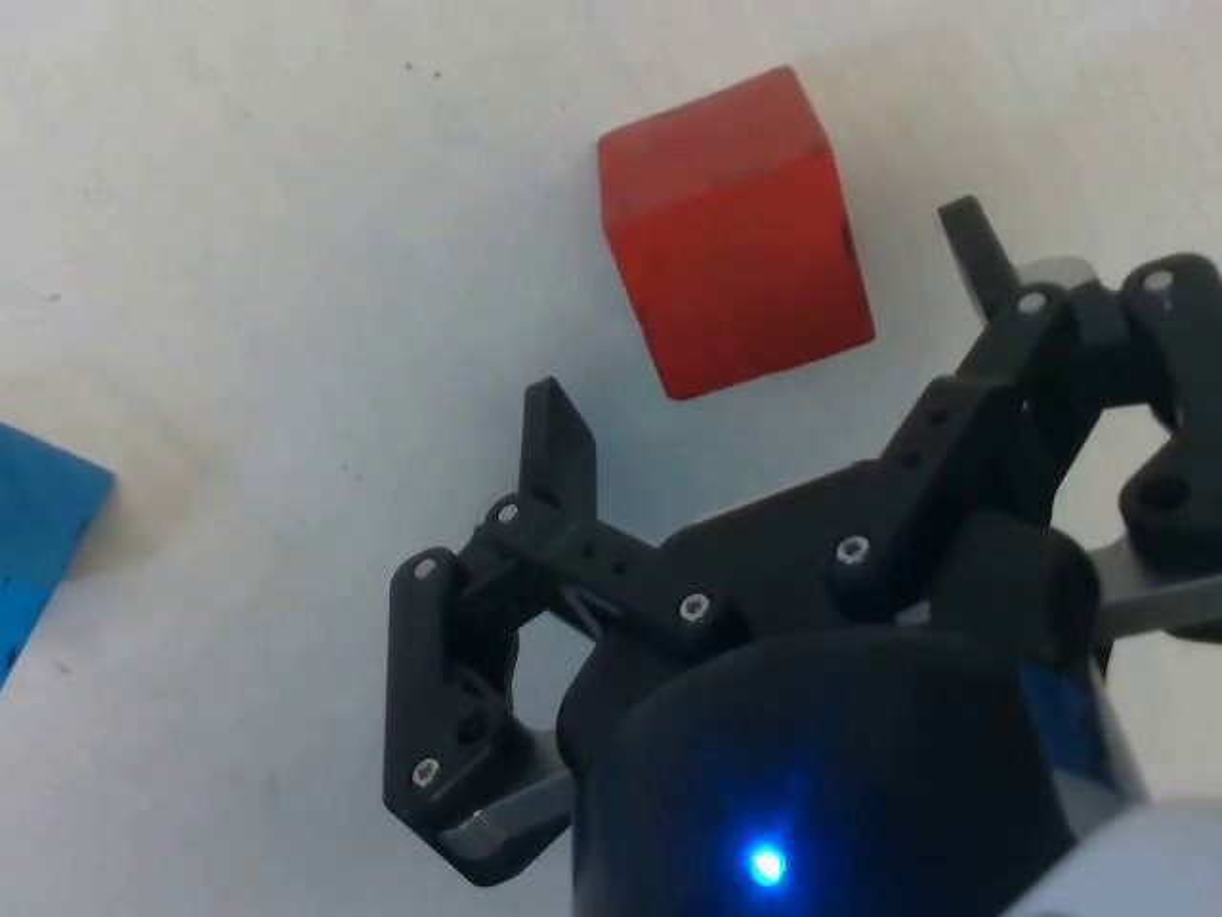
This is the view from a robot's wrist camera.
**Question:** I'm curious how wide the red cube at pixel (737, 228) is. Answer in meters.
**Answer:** 0.047m

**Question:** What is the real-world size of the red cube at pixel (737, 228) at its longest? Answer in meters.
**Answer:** 0.066m

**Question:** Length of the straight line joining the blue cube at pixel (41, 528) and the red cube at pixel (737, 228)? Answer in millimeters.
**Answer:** 198mm

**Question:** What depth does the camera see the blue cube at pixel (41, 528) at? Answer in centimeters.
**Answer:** 30.5cm

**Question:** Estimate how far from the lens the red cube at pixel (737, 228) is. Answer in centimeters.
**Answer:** 23.7cm

